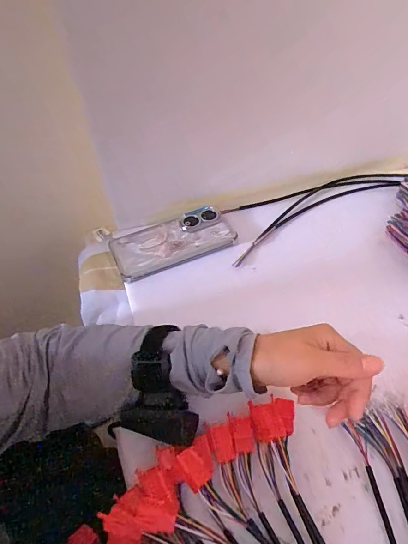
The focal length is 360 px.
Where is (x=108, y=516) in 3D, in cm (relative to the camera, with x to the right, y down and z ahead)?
(-7.7, 19.6, 29.1)

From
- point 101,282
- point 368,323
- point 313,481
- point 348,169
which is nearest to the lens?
point 313,481

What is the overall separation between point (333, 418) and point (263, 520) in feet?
0.361

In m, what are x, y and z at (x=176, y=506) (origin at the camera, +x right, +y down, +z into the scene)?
(-0.022, 0.192, 0.297)

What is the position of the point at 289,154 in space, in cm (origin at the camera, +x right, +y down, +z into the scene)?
(12.1, -16.6, 51.5)

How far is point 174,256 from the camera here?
47.9cm

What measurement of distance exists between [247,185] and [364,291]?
0.221m

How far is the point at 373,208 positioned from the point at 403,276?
12.5cm

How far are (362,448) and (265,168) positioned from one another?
1.211 feet

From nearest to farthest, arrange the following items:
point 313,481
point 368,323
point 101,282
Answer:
point 313,481 → point 368,323 → point 101,282

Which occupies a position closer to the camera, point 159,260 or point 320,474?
point 320,474

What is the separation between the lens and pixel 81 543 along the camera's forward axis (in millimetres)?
339

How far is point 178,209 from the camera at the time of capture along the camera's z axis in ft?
1.783

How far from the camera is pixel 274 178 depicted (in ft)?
1.778

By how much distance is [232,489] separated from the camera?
318mm

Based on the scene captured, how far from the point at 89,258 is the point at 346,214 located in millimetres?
375

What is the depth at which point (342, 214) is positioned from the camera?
0.537 m

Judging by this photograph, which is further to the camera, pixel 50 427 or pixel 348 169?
pixel 348 169

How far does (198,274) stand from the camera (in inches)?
18.59

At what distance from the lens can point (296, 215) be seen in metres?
0.539

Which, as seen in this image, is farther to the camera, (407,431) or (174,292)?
(174,292)

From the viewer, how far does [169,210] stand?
0.542 meters

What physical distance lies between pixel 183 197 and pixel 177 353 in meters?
0.279
